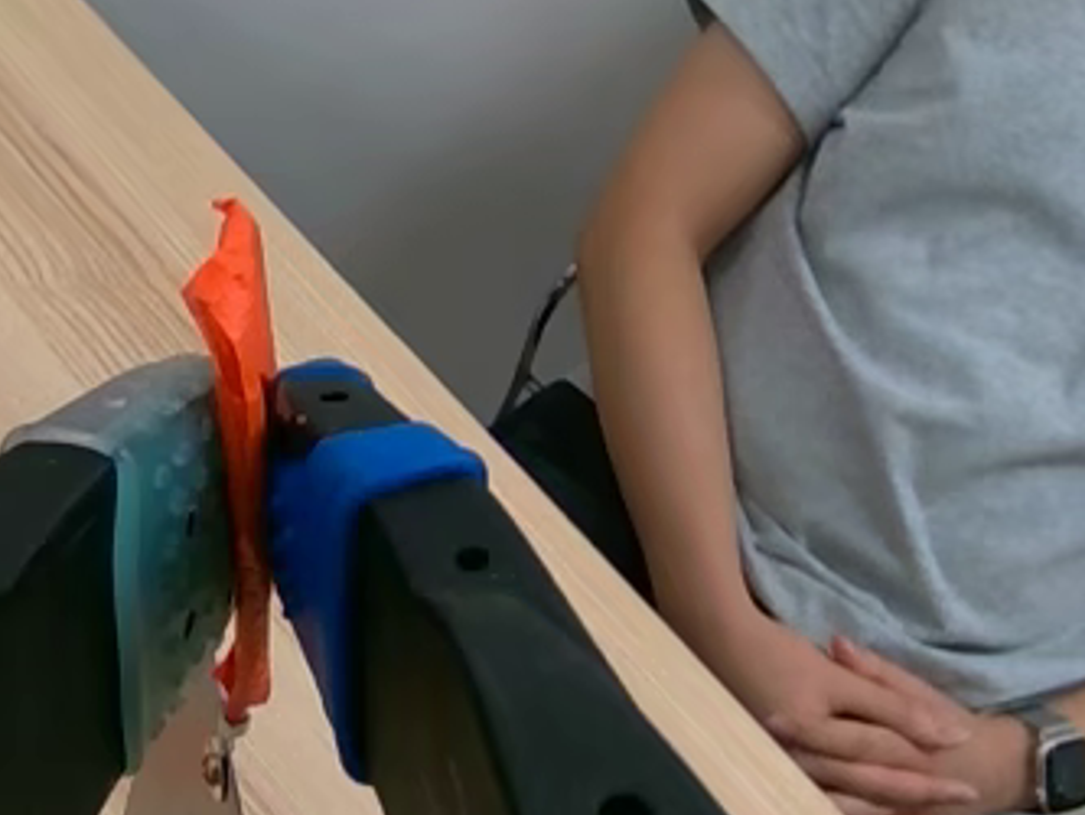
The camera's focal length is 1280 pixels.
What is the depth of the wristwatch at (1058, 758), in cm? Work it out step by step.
Actual size ≈ 5.9 cm
Endpoints: (1044, 706), (1072, 810)
Apparent size = √((1072 − 1044)² + (810 − 706)²) = 108 px
Distance from the camera = focal length × actual size / apparent size = 1280 × 5.9 / 108 = 69.9 cm
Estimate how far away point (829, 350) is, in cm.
75.6
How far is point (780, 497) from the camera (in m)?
0.765
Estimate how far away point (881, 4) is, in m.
0.766
